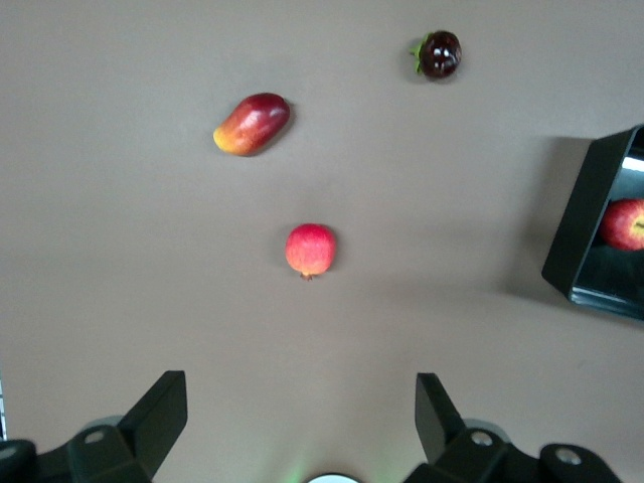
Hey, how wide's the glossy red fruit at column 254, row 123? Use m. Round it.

0.07 metres

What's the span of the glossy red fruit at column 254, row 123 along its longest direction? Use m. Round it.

0.11 metres

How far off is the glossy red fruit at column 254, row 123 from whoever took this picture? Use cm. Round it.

55 centimetres

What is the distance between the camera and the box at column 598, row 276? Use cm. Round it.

61 centimetres

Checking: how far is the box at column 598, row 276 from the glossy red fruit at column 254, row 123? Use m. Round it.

0.58 metres

